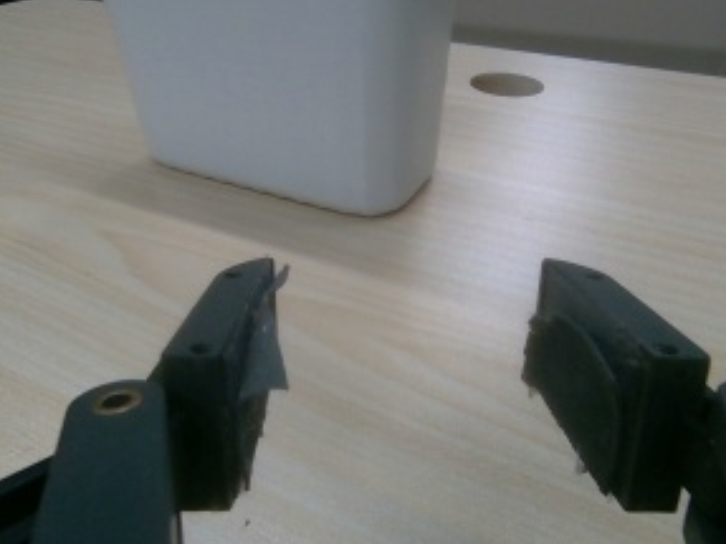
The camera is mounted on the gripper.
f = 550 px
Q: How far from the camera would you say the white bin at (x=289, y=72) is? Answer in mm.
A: 211 mm.
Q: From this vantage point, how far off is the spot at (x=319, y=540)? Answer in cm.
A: 13.0 cm.
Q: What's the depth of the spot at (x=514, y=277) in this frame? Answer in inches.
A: 8.2 in.
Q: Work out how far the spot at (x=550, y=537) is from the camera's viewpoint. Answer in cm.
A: 13.1 cm.
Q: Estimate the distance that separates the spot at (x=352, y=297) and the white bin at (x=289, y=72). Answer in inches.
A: 3.6 in.
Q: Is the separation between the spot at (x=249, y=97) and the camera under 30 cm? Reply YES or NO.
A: YES.
